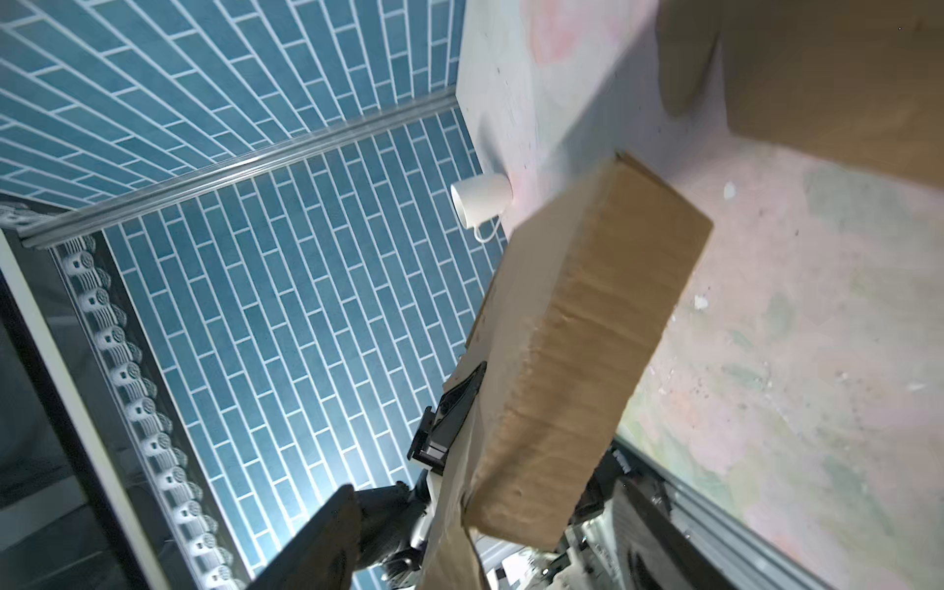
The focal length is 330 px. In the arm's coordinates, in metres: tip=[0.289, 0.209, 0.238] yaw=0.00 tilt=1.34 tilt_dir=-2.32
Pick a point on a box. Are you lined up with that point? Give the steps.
Box: at (598, 263)
Going straight down, the gripper lands: right of the picture
Error right in the picture ≈ -0.052 m
Error up in the picture ≈ -0.007 m
Picture right, in the arm's axes = (cos(yaw), sin(yaw)) = (cos(0.00), sin(0.00)) = (1.000, 0.000)
Picture up, in the arm's axes = (-sin(yaw), cos(yaw)) = (0.000, 1.000)
Move = error right × picture right + error up × picture up = -0.052 × (1.000, 0.000) + (-0.007) × (0.000, 1.000) = (-0.052, -0.007) m
New position = tip + move = (0.289, 0.209) + (-0.052, -0.007) = (0.237, 0.202) m
Length of the move = √((-0.052)² + (-0.007)²) = 0.052 m
Lined up (within 0.02 m)? 0.052 ≥ 0.02, so no
